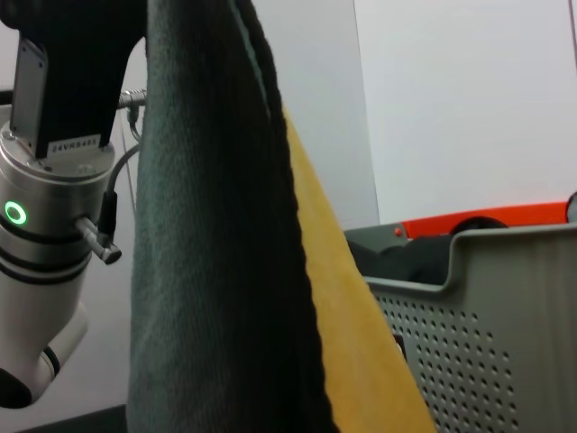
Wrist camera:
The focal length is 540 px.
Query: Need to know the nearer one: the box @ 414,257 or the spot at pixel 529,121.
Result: the box @ 414,257
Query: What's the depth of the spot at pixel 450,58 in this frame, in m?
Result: 0.728 metres
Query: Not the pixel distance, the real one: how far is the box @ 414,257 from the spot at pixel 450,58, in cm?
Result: 39.8 centimetres
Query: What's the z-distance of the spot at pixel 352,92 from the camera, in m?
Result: 0.877 metres
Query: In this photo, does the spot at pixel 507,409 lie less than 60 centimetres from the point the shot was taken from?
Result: yes
